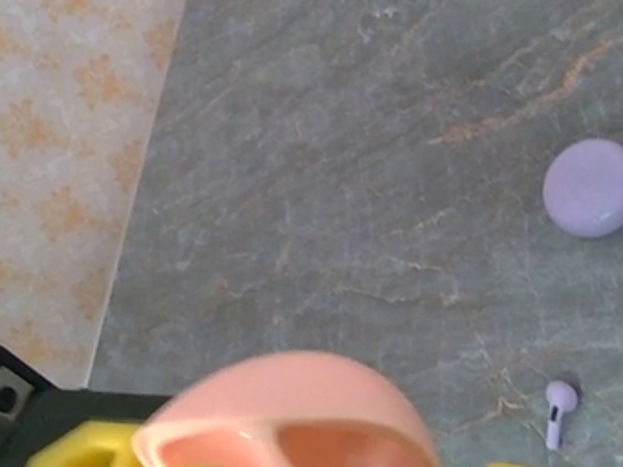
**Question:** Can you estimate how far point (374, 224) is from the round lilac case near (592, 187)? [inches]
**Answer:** 6.3 inches

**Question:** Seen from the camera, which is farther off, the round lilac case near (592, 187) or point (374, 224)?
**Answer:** point (374, 224)

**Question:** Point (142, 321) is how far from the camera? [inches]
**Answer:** 25.5 inches

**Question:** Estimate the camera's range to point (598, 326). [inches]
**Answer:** 13.4 inches

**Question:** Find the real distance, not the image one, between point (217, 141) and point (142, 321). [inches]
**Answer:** 6.8 inches

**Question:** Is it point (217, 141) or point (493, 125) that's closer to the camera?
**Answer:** point (493, 125)

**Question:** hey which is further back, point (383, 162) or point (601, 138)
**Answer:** point (383, 162)

